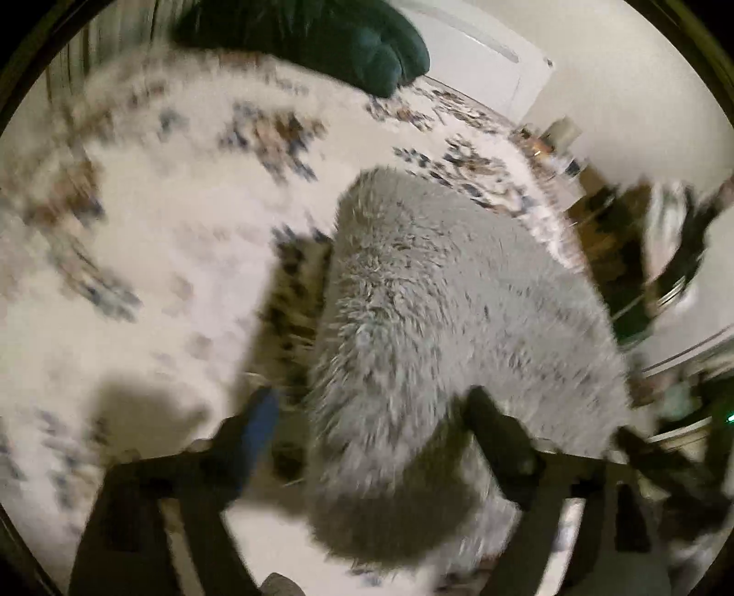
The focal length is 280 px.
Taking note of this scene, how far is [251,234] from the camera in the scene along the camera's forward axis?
0.311m

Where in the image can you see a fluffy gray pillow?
(440,321)

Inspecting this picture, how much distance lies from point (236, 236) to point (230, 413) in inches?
8.01

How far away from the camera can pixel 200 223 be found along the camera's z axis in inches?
11.46

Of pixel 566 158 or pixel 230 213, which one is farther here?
pixel 566 158

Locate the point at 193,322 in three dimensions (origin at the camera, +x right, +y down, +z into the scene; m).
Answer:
(-0.179, 0.010, 0.244)

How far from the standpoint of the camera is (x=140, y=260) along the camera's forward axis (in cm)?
24.2

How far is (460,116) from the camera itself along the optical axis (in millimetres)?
834

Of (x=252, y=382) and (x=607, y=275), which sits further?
(x=607, y=275)

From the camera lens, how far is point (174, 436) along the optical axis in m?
0.191

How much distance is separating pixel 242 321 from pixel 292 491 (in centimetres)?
17.1

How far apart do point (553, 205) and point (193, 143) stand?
990 millimetres

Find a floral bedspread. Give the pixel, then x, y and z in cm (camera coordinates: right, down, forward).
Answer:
(174, 220), at (-24.9, -11.6, 27.8)

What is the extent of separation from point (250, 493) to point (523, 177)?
40.17 inches

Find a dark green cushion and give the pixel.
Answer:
(330,36)

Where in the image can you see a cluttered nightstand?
(610,215)

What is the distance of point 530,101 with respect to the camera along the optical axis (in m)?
1.026

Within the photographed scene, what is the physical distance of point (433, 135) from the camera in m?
0.634

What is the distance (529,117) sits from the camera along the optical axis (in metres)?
1.164

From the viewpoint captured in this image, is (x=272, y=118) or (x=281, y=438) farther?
(x=272, y=118)

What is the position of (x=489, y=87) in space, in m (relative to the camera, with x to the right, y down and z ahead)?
(0.602, -1.156, 1.007)
